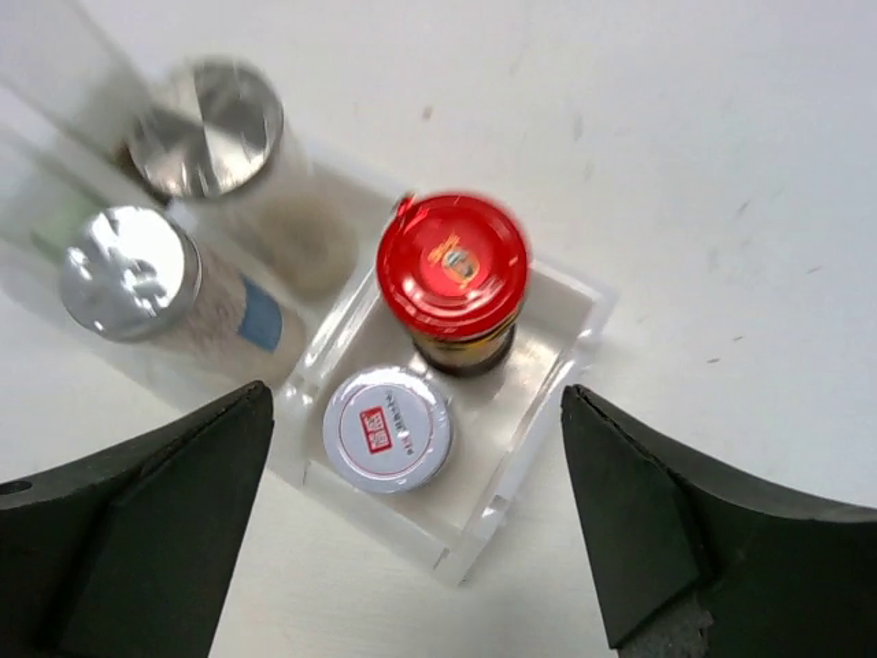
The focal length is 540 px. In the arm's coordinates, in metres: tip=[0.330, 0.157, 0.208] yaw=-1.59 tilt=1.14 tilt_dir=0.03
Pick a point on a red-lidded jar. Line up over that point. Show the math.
Red-lidded jar: at (452, 252)
Where the gripper would land: (450, 427)
Error right in the picture ≈ 0.006 m
Error up in the picture ≈ 0.069 m
Picture right, in the arm's axes = (cos(yaw), sin(yaw)) = (cos(-1.59), sin(-1.59)) = (-0.019, -1.000)
Picture up, in the arm's axes = (-sin(yaw), cos(yaw)) = (1.000, -0.019)
Move = error right × picture right + error up × picture up = 0.006 × (-0.019, -1.000) + 0.069 × (1.000, -0.019) = (0.069, -0.007) m
New position = tip + move = (0.330, 0.157) + (0.069, -0.007) = (0.399, 0.150) m
Distance to move = √(0.069² + (-0.007)²) = 0.069 m
Lined up already (within 0.02 m)? 0.069 ≥ 0.02, so no
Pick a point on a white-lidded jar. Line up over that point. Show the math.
White-lidded jar: at (388, 425)
Where the gripper would land: (450, 427)
Error right in the picture ≈ -0.028 m
Error up in the picture ≈ 0.000 m
Picture right, in the arm's axes = (cos(yaw), sin(yaw)) = (cos(-1.59), sin(-1.59)) = (-0.019, -1.000)
Picture up, in the arm's axes = (-sin(yaw), cos(yaw)) = (1.000, -0.019)
Move = error right × picture right + error up × picture up = -0.028 × (-0.019, -1.000) + 0.000 × (1.000, -0.019) = (0.001, 0.028) m
New position = tip + move = (0.330, 0.157) + (0.001, 0.028) = (0.331, 0.185) m
Distance to move = √(0.001² + 0.028²) = 0.028 m
Lined up already (within 0.02 m)? 0.028 ≥ 0.02, so no
